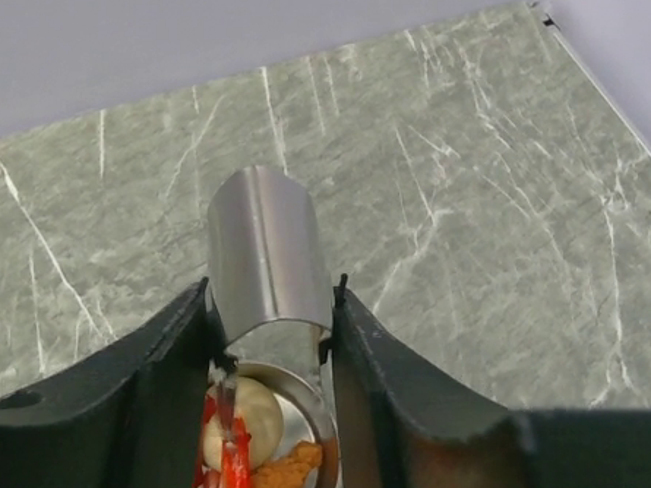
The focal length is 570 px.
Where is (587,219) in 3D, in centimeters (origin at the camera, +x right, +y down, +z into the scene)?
(23.7, -2.2, 53.0)

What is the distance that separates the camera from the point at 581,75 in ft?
2.004

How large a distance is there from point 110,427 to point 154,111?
1.473 feet

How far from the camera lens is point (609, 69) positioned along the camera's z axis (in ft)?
2.097

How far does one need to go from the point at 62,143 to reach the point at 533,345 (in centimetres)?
40.9

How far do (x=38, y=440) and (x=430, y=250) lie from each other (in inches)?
17.55

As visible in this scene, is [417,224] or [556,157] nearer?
[417,224]

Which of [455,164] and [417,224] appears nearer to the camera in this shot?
[417,224]

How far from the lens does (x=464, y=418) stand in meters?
0.069

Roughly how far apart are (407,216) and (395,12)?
0.215 m

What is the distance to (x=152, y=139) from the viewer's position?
0.466 m

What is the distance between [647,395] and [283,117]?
0.375 m

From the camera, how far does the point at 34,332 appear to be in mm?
383

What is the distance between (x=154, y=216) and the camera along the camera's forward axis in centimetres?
43.8

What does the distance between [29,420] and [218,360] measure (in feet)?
0.230

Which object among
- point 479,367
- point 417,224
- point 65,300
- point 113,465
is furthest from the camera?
point 417,224

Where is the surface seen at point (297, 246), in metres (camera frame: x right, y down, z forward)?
(-0.006, 0.000, 0.131)

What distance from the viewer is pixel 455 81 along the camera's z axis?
1.861ft

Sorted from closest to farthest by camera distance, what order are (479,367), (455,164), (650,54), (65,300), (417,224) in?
(65,300) → (479,367) → (417,224) → (455,164) → (650,54)

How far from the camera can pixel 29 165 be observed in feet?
1.419

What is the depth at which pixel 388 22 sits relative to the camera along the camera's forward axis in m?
0.565

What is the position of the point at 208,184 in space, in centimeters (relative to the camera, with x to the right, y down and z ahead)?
(-9.5, -4.8, 46.0)

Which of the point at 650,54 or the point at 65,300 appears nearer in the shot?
the point at 65,300
